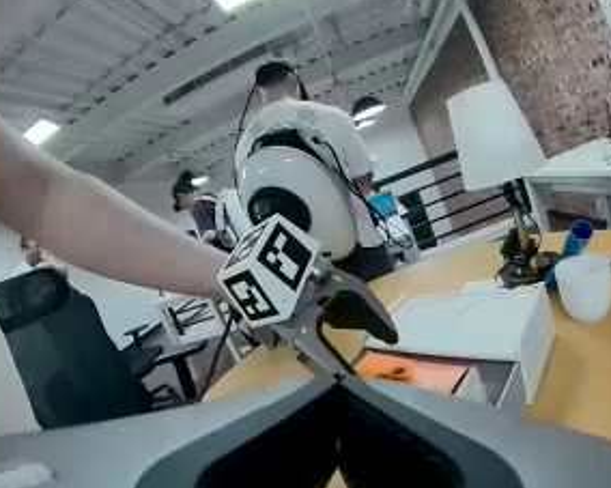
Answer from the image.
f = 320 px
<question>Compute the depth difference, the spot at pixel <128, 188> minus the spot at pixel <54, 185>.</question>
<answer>191.0 inches.</answer>
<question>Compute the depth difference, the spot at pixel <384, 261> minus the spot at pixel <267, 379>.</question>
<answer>21.4 inches.</answer>
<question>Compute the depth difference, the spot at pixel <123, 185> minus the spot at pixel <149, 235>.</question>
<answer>186.5 inches.</answer>
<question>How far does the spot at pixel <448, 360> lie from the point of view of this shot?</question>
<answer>14.1 inches.</answer>
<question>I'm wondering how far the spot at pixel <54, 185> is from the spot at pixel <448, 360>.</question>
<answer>20.3 inches.</answer>
